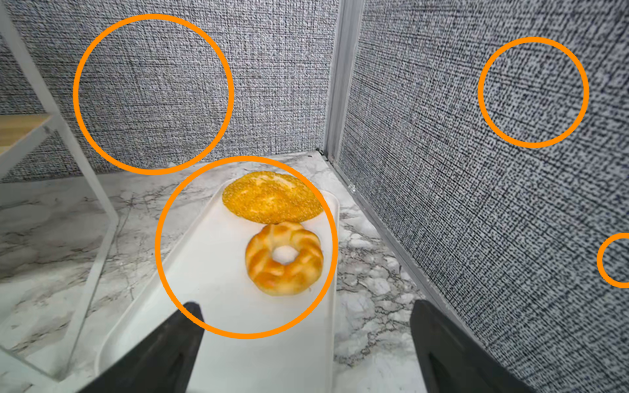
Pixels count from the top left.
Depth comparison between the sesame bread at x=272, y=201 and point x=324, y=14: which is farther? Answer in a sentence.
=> When the sesame bread at x=272, y=201 and point x=324, y=14 are compared by camera distance, the farther is point x=324, y=14.
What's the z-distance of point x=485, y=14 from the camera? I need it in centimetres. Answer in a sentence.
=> Measured from the camera, point x=485, y=14 is 25 centimeters away.
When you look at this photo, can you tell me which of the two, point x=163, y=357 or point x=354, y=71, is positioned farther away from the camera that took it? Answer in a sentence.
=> Of the two, point x=163, y=357 and point x=354, y=71, the farther is point x=354, y=71.
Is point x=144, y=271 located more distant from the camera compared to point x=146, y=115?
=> No.
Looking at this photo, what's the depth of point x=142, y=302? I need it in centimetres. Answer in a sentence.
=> Seen from the camera, point x=142, y=302 lies at a depth of 25 centimeters.
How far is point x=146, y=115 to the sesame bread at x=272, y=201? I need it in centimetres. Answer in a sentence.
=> In the real scene, point x=146, y=115 and the sesame bread at x=272, y=201 are separated by 32 centimeters, point to point.
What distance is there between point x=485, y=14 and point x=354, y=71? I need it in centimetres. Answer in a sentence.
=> The estimated distance from point x=354, y=71 to point x=485, y=14 is 27 centimeters.
